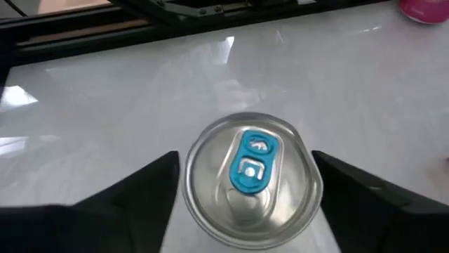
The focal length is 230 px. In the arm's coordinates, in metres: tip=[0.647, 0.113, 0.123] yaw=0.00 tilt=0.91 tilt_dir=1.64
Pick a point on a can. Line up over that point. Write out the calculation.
Can: pixel (253, 183)
Spot straight below the gripper: (245, 165)
Offset right in the image ≈ 0.003 m
Offset up in the image ≈ -0.015 m
Image right, in the arm's axes = (cos(yaw), sin(yaw)) = (cos(0.00), sin(0.00)) = (1.000, 0.000)
Image up, in the arm's axes = (-sin(yaw), cos(yaw)) = (0.000, 1.000)
Move = offset right * image right + offset up * image up = 0.003 * (1.000, 0.000) + (-0.015) * (0.000, 1.000) = (0.003, -0.015) m
Target = tip + move = (0.647, 0.113) + (0.003, -0.015) = (0.650, 0.098) m
Distance to move = sqrt(0.003^2 + (-0.015)^2) = 0.015 m
Lined up already (within 0.02 m)? 0.015 < 0.02, so yes
